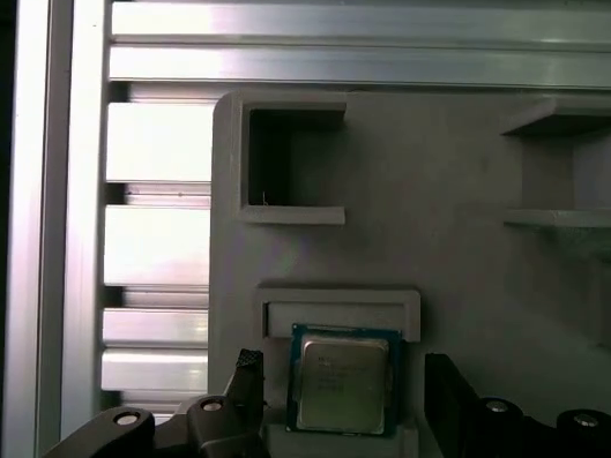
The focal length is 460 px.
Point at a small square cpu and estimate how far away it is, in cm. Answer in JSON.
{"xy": [343, 383], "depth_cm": 15.4}
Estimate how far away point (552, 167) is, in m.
0.17
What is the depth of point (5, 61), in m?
1.03
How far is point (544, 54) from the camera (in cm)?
17.9
